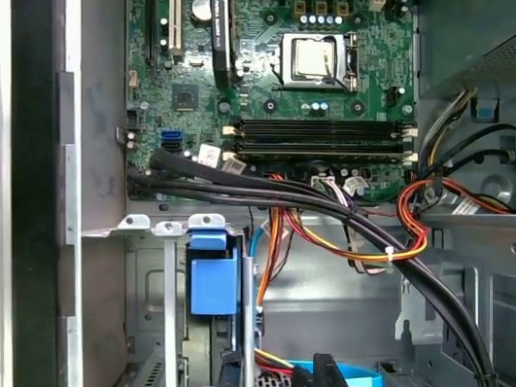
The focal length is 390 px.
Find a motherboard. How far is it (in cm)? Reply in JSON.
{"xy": [261, 77], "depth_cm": 32.6}
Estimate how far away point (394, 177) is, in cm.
33.4
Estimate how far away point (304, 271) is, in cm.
34.4
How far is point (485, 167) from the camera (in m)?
0.35
